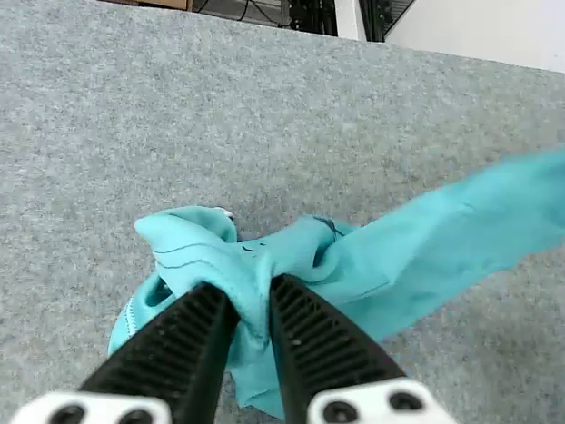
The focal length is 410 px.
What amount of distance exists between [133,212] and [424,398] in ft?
1.01

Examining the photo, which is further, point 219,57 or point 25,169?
point 219,57

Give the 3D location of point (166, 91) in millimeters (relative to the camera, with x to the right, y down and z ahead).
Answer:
(-109, -113, 385)

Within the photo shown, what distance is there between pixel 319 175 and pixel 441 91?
0.610 feet

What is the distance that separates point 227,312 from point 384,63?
41.4 centimetres

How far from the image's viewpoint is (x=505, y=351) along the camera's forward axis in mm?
395

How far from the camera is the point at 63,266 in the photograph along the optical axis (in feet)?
1.04

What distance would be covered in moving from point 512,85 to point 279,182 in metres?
0.31

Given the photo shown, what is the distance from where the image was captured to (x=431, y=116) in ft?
1.50

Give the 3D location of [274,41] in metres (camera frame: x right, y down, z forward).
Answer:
(-0.008, -0.179, 0.432)

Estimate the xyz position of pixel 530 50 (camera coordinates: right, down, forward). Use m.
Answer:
(0.396, -0.259, 0.672)

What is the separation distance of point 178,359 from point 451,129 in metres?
0.43

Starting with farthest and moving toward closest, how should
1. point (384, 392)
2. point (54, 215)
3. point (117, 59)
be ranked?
point (117, 59) > point (54, 215) > point (384, 392)

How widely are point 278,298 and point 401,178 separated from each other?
333 mm

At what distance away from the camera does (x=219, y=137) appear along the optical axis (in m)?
0.39

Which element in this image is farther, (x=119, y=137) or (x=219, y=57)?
(x=219, y=57)

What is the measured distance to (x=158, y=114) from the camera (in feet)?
1.23

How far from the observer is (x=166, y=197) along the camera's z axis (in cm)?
35.5

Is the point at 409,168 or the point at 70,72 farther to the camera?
the point at 409,168

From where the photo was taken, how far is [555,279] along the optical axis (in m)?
0.43

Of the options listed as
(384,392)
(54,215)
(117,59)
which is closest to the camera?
(384,392)

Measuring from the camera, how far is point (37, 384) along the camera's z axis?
0.951 feet

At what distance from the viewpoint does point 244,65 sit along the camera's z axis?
415mm
